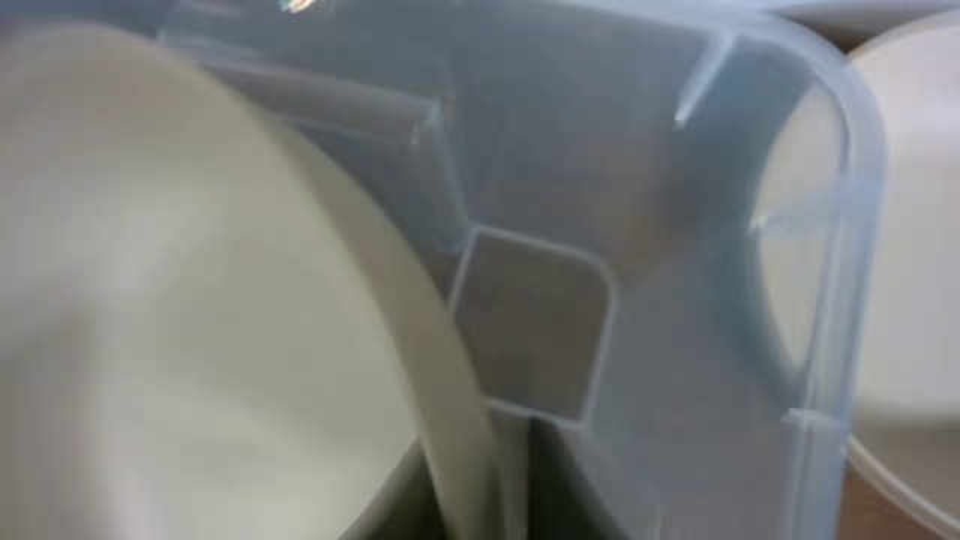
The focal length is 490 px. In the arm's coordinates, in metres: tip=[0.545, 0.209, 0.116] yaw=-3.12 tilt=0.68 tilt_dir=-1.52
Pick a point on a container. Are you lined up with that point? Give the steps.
Container: at (561, 257)
Spot straight below the gripper: (483, 417)
Gap right in the picture: about 0.037 m
Gap up in the picture: about 0.072 m
Picture right, in the arm's axes = (cos(yaw), sin(yaw)) = (cos(-3.12), sin(-3.12)) = (-1.000, -0.022)
Picture up, in the arm's axes = (-sin(yaw), cos(yaw)) = (0.022, -1.000)
Move = gap right * picture right + gap up * picture up = 0.037 * (-1.000, -0.022) + 0.072 * (0.022, -1.000) = (-0.035, -0.073) m
Goal = tip + move = (0.545, 0.209) + (-0.035, -0.073) = (0.510, 0.136) m
Length of the move = sqrt((-0.035)^2 + (-0.073)^2) = 0.081 m
Lined up (within 0.02 m)? 0.081 >= 0.02, so no
